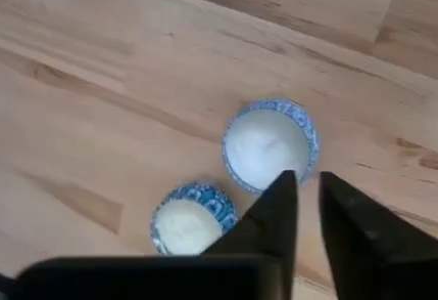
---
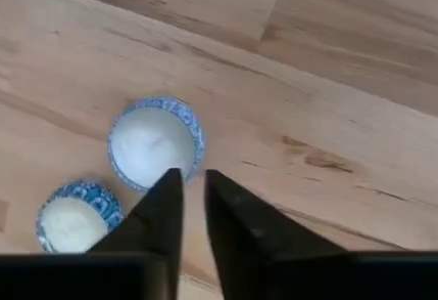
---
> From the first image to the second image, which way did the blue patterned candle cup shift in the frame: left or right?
left
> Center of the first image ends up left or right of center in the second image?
left
